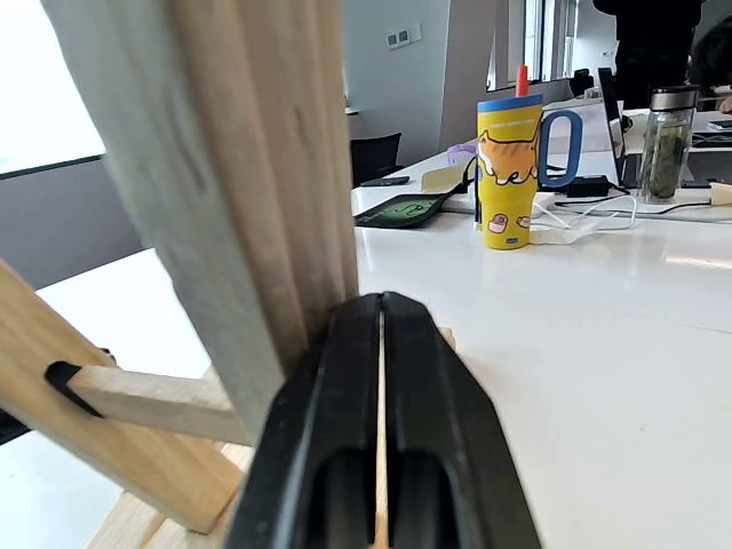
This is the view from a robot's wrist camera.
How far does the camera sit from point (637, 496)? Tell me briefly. The z-distance from the camera to point (637, 496) is 194mm.
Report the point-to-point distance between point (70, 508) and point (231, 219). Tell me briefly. The actual distance between point (70, 508) and point (231, 219) is close to 302mm.
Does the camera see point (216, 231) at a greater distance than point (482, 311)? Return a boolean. False
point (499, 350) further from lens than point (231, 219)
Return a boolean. True
